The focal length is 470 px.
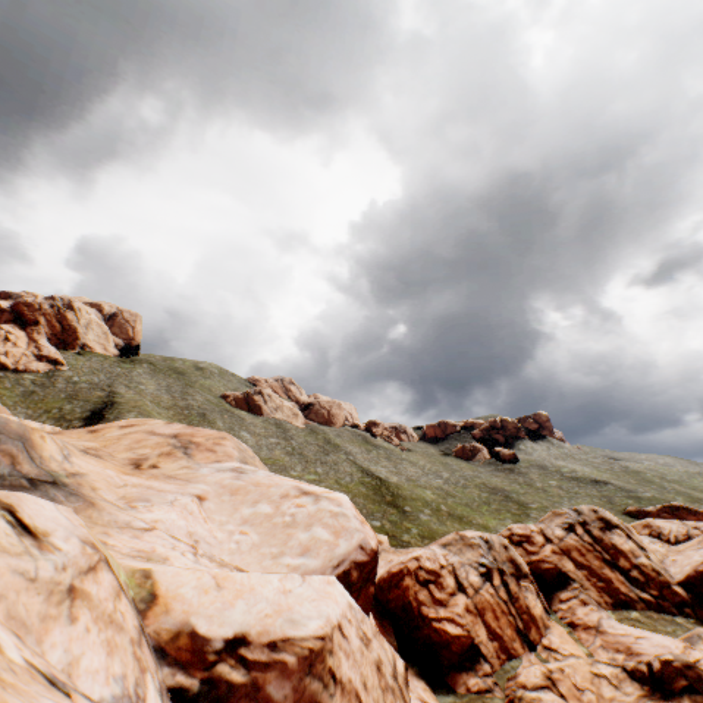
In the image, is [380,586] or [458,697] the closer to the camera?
[458,697]

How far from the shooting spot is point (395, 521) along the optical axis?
188ft

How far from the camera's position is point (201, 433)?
25274 mm

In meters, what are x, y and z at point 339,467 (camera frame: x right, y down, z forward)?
(-1.67, 18.30, 74.14)

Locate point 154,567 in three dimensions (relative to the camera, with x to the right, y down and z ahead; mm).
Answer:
(-4532, 5017, 11138)

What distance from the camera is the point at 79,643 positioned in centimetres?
683

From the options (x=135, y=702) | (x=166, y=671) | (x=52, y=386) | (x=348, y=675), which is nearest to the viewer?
(x=135, y=702)

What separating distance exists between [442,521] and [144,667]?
55.8 meters

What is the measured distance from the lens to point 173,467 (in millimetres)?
21174

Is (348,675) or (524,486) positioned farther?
(524,486)

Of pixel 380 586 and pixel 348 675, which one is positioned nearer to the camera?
pixel 348 675

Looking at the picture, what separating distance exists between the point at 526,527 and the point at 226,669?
4640 centimetres

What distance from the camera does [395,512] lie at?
59.7 metres

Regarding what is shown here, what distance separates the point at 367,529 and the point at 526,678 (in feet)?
67.9

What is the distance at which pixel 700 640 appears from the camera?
3284cm

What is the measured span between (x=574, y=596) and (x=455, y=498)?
94.8 feet

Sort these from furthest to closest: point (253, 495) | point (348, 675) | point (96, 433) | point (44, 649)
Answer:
point (96, 433) → point (253, 495) → point (348, 675) → point (44, 649)

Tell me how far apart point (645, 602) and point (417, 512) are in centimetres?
2608

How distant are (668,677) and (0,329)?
9755cm

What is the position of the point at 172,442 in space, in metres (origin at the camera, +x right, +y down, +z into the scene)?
(-8.85, 4.56, 23.74)

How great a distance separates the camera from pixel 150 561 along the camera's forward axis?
39.9ft

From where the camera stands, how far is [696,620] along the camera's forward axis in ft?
131

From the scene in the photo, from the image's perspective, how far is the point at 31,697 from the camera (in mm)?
3993
